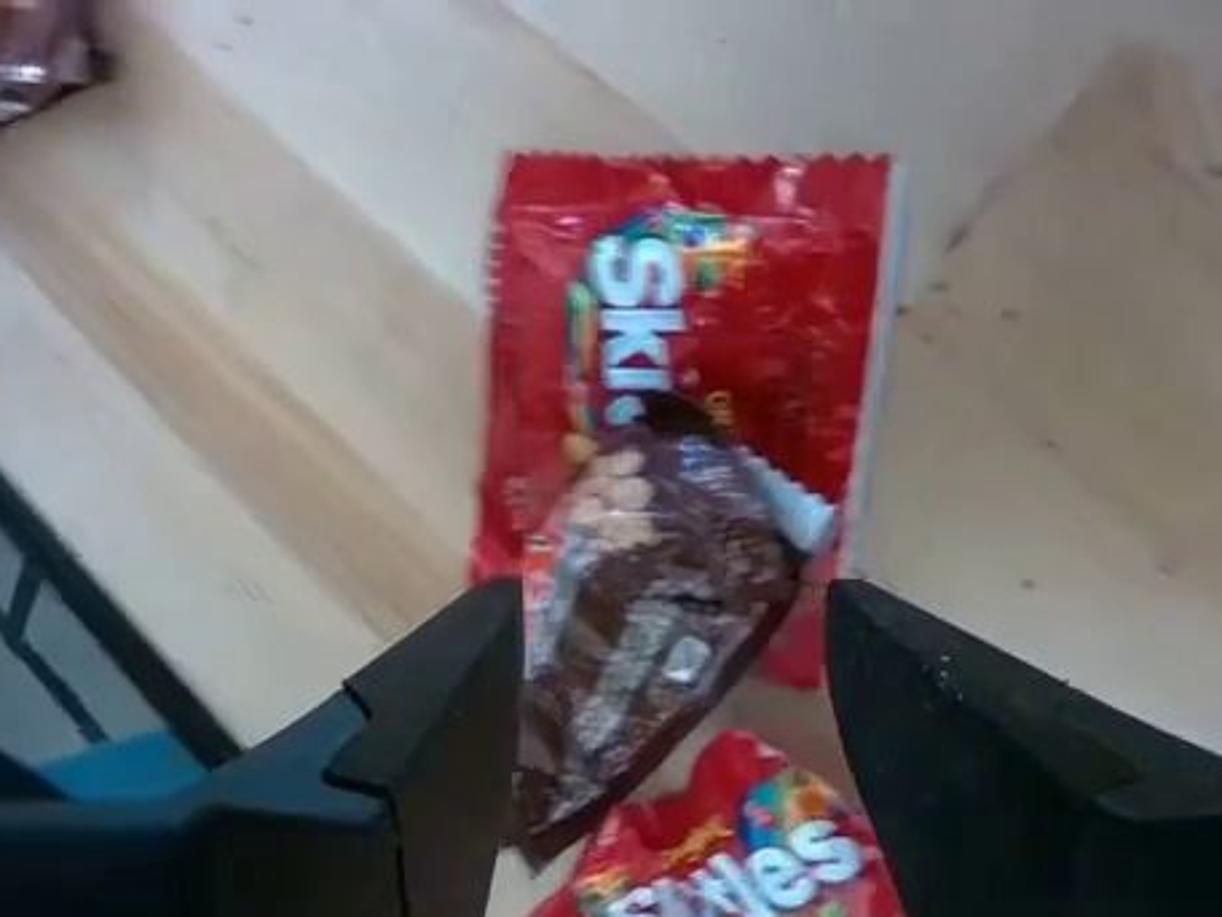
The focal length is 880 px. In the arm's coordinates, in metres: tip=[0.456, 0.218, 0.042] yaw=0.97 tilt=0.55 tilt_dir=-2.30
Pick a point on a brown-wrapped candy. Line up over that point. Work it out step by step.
Brown-wrapped candy: pixel (657, 615)
Spot straight below the gripper: (759, 573)
Error right in the picture ~ -0.016 m
Error up in the picture ~ -0.011 m
Picture right, in the arm's axes = (cos(yaw), sin(yaw)) = (cos(0.97), sin(0.97)) = (0.565, 0.825)
Picture up, in the arm's axes = (-sin(yaw), cos(yaw)) = (-0.825, 0.565)
Move = error right * picture right + error up * picture up = -0.016 * (0.565, 0.825) + (-0.011) * (-0.825, 0.565) = (0.000, -0.019) m
New position = tip + move = (0.456, 0.218) + (0.000, -0.019) = (0.456, 0.199) m
Distance to move = sqrt(0.000**2 + (-0.019)**2) = 0.019 m
Lined up before moving (within 0.02 m)? 0.019 < 0.02, so yes
